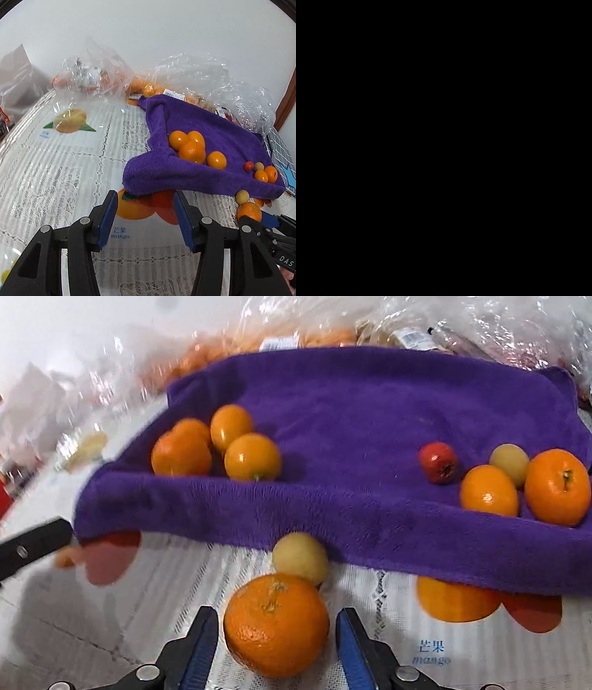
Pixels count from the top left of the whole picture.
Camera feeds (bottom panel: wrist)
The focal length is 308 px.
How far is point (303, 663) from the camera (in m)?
0.103
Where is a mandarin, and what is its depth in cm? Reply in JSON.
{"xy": [276, 625], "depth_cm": 10.1}
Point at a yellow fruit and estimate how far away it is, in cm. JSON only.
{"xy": [301, 557], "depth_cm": 13.0}
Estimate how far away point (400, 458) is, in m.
0.179
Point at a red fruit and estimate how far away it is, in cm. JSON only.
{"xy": [438, 461], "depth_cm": 14.7}
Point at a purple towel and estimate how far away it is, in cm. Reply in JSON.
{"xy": [370, 407], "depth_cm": 22.4}
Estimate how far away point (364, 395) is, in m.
0.240
